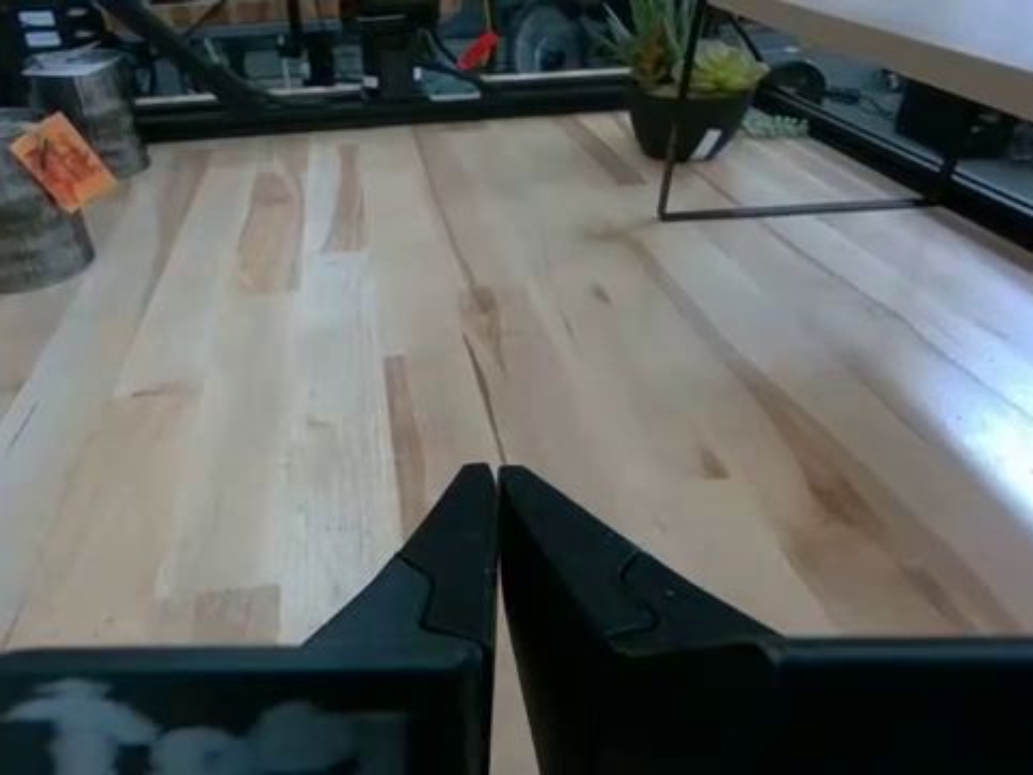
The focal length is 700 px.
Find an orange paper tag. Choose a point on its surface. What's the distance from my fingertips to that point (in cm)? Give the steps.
Where the fingertips would meet: at (509, 502), depth ≈ 10.9 cm
Orange paper tag: at (65, 164), depth ≈ 40.8 cm
Ahead = object depth - fingertip depth = 40.8 - 10.9 = 29.9 cm
Right of the fingertips ≈ -23.1 cm
Down from the fingertips ≈ -14.7 cm
Straight-line distance = √(ahead² + right² + down²) = √(29.9² + (-23.1)² + (-14.7)²) = 40.5 cm
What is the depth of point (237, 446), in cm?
30.3
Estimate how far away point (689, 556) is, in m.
0.25
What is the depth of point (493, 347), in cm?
36.1
